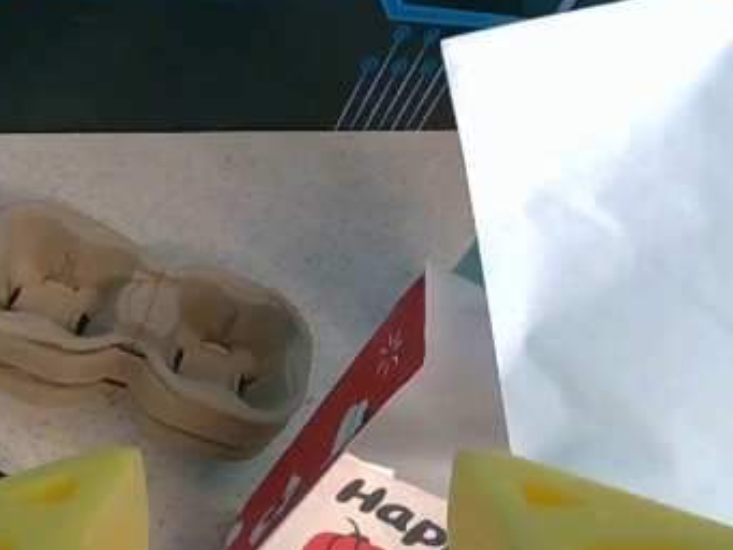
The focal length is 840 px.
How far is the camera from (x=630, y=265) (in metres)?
0.263

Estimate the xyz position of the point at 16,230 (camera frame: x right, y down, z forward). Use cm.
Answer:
(-21.4, -2.7, 49.2)

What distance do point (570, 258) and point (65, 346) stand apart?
0.295m

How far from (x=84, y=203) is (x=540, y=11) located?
49.4cm

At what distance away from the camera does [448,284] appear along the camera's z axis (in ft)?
1.196

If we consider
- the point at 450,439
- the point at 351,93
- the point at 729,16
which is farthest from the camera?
the point at 351,93

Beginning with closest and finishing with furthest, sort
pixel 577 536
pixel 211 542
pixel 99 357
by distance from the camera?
pixel 577 536
pixel 99 357
pixel 211 542

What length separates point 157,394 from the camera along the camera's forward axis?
0.478 meters

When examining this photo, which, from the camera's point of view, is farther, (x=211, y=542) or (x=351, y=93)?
(x=351, y=93)

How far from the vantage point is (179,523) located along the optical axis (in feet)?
1.720

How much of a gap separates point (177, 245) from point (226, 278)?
13.8cm

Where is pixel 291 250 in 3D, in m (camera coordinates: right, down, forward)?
(-0.065, -0.022, 0.716)

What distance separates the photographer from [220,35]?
679 mm

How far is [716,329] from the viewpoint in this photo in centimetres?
25.7

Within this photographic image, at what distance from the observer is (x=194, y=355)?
542mm

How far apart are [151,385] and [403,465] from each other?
0.753 feet

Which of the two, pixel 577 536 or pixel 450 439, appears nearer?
pixel 577 536

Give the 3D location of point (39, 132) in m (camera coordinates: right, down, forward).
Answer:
(-0.274, -0.119, 0.671)

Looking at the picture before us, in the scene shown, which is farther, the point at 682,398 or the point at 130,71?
the point at 130,71

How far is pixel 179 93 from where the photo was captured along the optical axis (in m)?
0.710

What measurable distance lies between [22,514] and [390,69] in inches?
30.58

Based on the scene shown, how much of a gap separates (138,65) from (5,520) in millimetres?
643

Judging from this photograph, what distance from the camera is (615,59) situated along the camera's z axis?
255 mm
